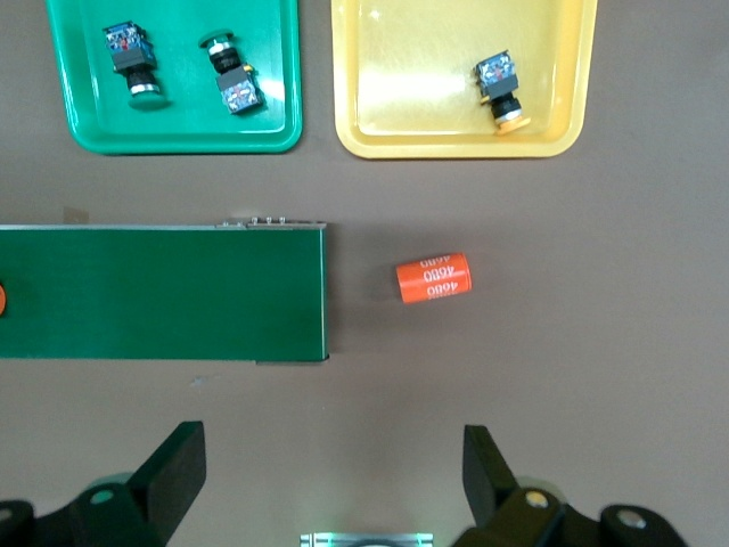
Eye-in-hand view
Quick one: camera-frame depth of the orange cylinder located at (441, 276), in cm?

50.4

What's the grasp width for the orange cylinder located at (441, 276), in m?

0.046

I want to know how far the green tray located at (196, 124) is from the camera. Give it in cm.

49.6

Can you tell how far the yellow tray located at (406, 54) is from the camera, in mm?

475

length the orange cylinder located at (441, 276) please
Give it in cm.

7.9

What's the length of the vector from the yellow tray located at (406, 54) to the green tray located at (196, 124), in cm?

24.6

